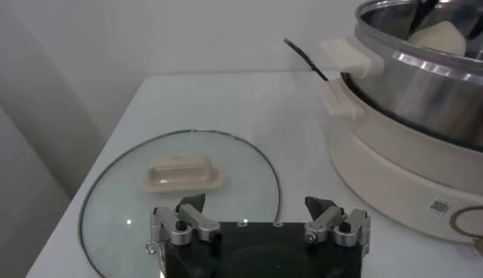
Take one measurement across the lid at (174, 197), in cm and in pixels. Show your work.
Physical span ≈ 27.5 cm
Edges: (81, 243), (263, 155)
Span in pixels = √((263 - 81)² + (243 - 155)²) = 202 px
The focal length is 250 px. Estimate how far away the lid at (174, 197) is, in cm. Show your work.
Depth = focal length · physical span / span in pixels = 250 · 27.5 / 202 = 34.0 cm
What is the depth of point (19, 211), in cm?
55.7
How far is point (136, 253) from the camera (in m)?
0.291
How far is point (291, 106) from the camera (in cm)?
53.0
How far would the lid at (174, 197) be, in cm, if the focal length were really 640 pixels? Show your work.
Depth = focal length · physical span / span in pixels = 640 · 27.5 / 202 = 87.1 cm
